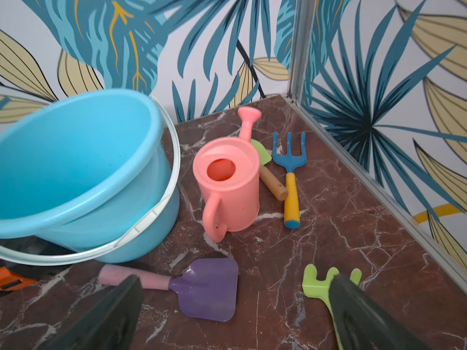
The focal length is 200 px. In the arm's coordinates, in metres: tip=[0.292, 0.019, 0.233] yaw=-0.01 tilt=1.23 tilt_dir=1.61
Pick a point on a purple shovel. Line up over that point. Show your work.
Purple shovel: pixel (205, 287)
Where the gripper would land: (256, 341)
Gap right in the image ≈ -0.069 m
Gap up in the image ≈ 0.054 m
Image right, in the arm's axes = (cos(yaw), sin(yaw)) = (cos(-0.01), sin(-0.01)) = (1.000, -0.010)
Image up, in the arm's axes = (-sin(yaw), cos(yaw)) = (0.010, 1.000)
Move = gap right * image right + gap up * image up = -0.069 * (1.000, -0.010) + 0.054 * (0.010, 1.000) = (-0.068, 0.055) m
Target = tip + move = (0.292, 0.019) + (-0.068, 0.055) = (0.224, 0.074) m
Distance to move = sqrt((-0.068)^2 + 0.055^2) = 0.087 m
Lined up to begin with (within 0.02 m)? 0.087 >= 0.02, so no
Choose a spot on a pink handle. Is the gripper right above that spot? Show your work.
Pink handle: pixel (114, 274)
Where the gripper would land: (256, 341)
Gap right in the image ≈ -0.200 m
Gap up in the image ≈ 0.067 m
Image right, in the arm's axes = (cos(yaw), sin(yaw)) = (cos(-0.01), sin(-0.01)) = (1.000, -0.010)
Image up, in the arm's axes = (-sin(yaw), cos(yaw)) = (0.010, 1.000)
Move = gap right * image right + gap up * image up = -0.200 * (1.000, -0.010) + 0.067 * (0.010, 1.000) = (-0.199, 0.069) m
Target = tip + move = (0.292, 0.019) + (-0.199, 0.069) = (0.093, 0.088) m
Distance to move = sqrt((-0.199)^2 + 0.069^2) = 0.211 m
Lined up (within 0.02 m)? 0.211 >= 0.02, so no
